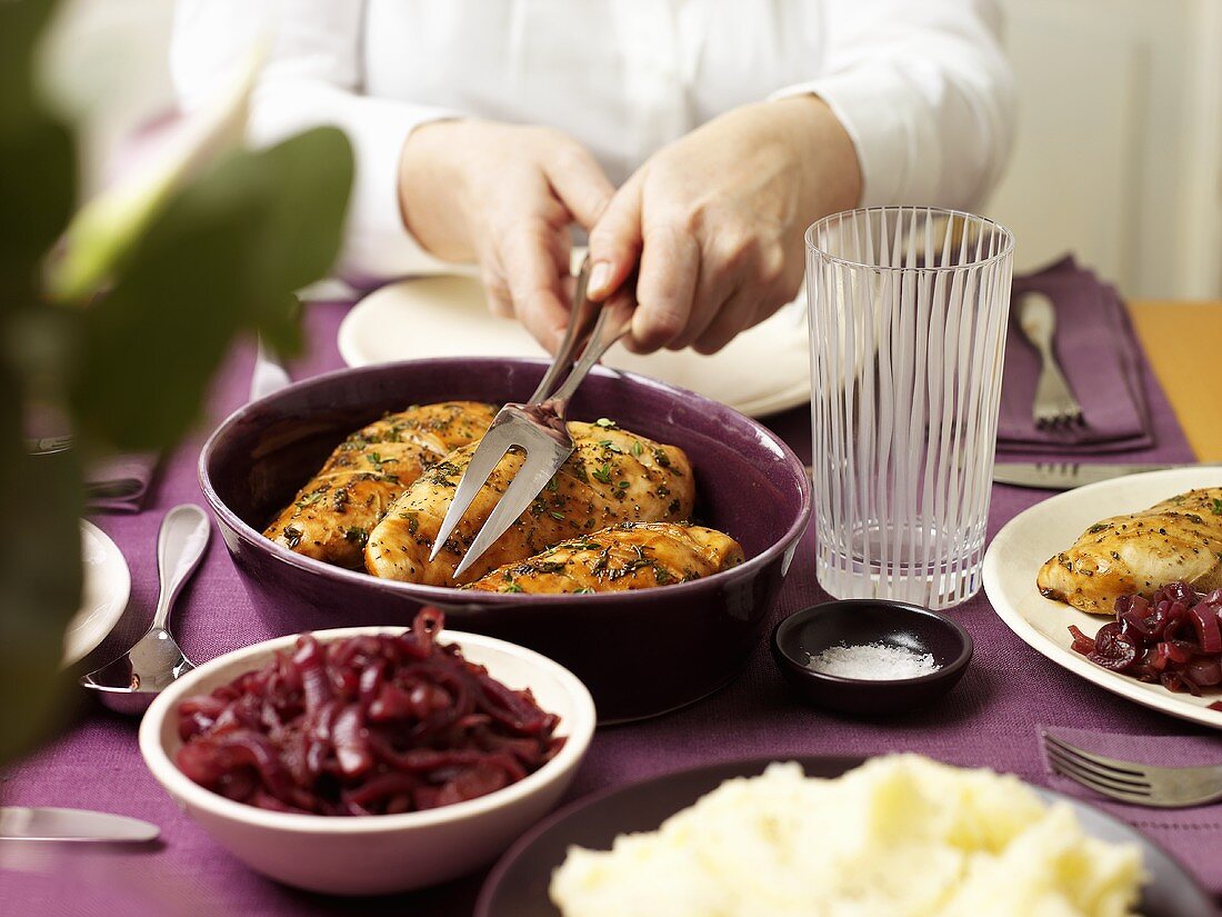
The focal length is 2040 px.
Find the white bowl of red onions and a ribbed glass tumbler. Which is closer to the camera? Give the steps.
White bowl of red onions: pixel (370, 753), depth ≈ 64.5 cm
Ribbed glass tumbler: pixel (905, 398), depth ≈ 82.6 cm
Comparison: 64.5 < 82.6
Closer to the camera: white bowl of red onions
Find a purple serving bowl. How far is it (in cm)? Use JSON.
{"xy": [561, 627], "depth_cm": 72.2}
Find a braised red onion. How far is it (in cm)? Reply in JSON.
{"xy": [366, 729], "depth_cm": 65.0}
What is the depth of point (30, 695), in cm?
47.2
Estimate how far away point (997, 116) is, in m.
1.296
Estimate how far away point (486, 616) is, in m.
0.722
